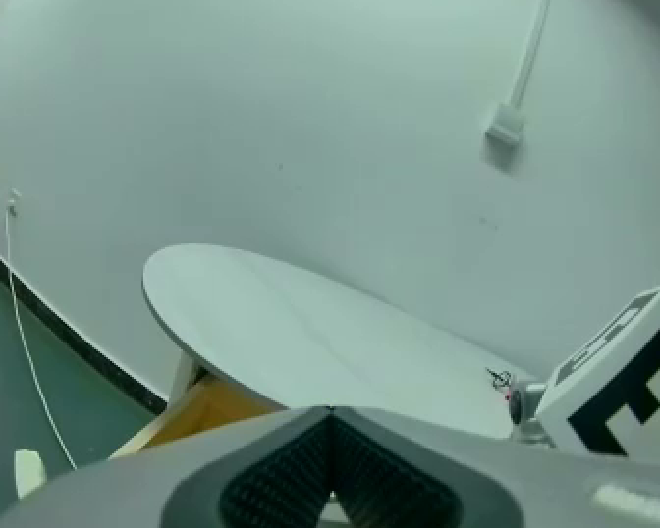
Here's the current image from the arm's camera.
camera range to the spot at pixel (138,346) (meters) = 0.900
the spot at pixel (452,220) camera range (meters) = 0.735
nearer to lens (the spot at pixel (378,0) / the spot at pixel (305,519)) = spot at pixel (305,519)
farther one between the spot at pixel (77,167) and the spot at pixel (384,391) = spot at pixel (77,167)
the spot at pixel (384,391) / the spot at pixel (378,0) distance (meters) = 0.984
